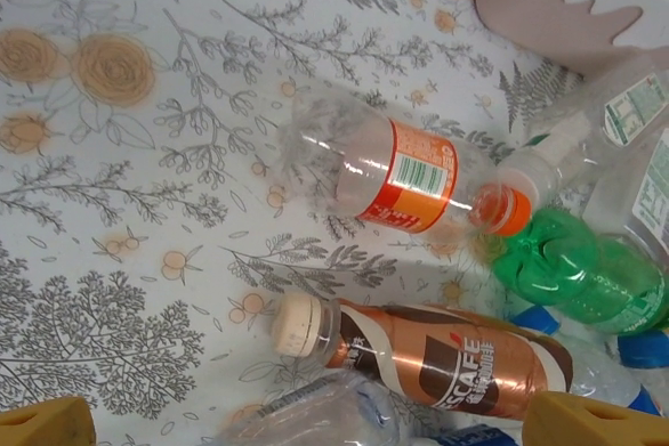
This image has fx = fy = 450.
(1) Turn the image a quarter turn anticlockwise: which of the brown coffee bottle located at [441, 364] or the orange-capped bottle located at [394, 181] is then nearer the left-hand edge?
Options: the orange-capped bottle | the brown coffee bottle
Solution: the orange-capped bottle
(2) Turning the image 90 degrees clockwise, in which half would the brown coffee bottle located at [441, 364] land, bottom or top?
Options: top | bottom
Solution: bottom
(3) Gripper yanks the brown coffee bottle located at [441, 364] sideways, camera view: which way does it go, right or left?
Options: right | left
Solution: left
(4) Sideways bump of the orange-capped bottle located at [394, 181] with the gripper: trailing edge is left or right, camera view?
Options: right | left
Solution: left
